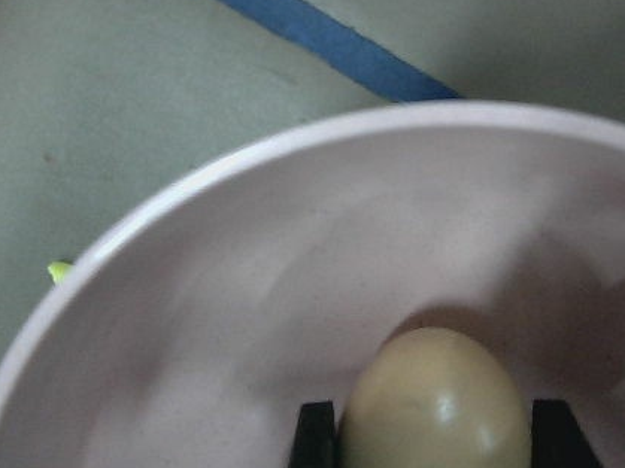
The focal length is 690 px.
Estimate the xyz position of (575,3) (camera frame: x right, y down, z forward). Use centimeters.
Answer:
(6.0, -5.3, 15.2)

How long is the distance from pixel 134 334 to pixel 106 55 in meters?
0.069

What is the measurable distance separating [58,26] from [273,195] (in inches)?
3.10

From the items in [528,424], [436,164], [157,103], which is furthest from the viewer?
[157,103]

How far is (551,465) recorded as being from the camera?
0.129 metres

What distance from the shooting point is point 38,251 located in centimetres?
17.6

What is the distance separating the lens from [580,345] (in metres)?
0.153

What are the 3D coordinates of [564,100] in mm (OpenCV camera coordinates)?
(59, -31, 156)

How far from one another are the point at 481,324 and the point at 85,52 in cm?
11.2

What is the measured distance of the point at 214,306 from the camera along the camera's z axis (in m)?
0.151

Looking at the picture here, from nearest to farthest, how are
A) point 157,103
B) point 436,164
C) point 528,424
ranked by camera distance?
1. point 436,164
2. point 528,424
3. point 157,103

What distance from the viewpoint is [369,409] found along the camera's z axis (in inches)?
5.46

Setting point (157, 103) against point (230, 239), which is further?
point (157, 103)

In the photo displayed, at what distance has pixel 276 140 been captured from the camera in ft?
0.305

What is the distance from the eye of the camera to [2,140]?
0.172 m

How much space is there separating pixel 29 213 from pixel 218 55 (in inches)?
2.37

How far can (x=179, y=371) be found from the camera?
6.04 inches

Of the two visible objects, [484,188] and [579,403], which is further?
[579,403]

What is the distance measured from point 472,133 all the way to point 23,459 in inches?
3.46

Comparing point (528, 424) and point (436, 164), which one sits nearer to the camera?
point (436, 164)

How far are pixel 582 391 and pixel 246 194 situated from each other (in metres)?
0.095

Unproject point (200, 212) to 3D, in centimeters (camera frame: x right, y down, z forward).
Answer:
(-1.7, -0.3, 10.8)

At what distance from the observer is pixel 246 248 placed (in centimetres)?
14.5
